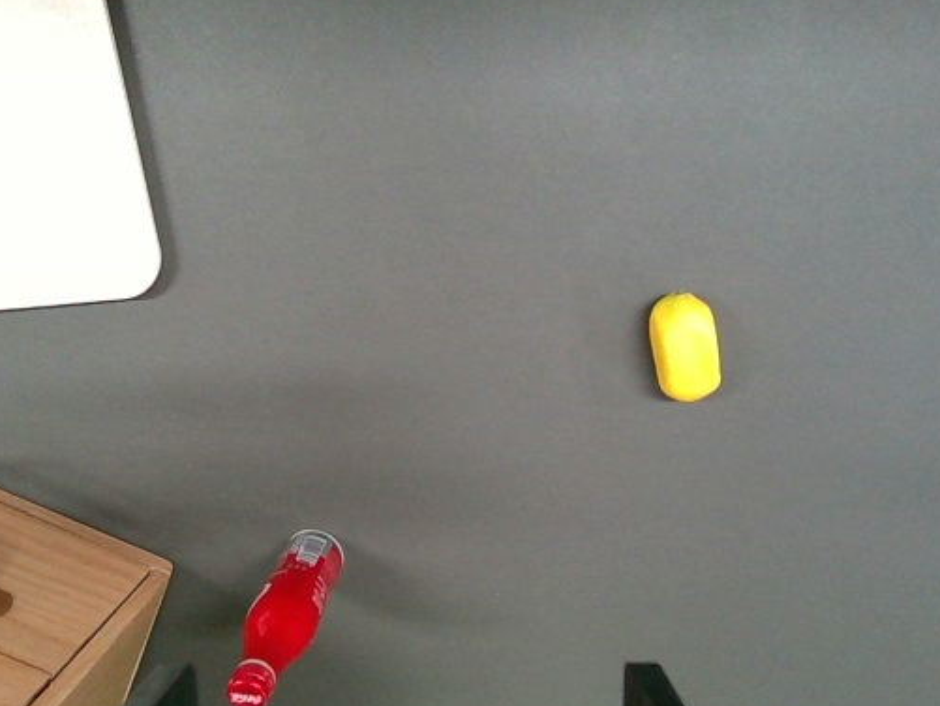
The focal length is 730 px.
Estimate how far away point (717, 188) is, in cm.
51.9
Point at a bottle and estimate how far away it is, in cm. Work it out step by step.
Position in the image: (286, 611)
Endpoints: (254, 604), (312, 639)
Span in the image = sqrt((312 - 254)**2 + (639 - 604)**2) = 68 px
True span ~ 5.0 cm
Distance = focal length * true span / span in the image = 730 * 5.0 / 68 = 53.7 cm
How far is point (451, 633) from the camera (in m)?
0.661
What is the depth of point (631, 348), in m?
0.562
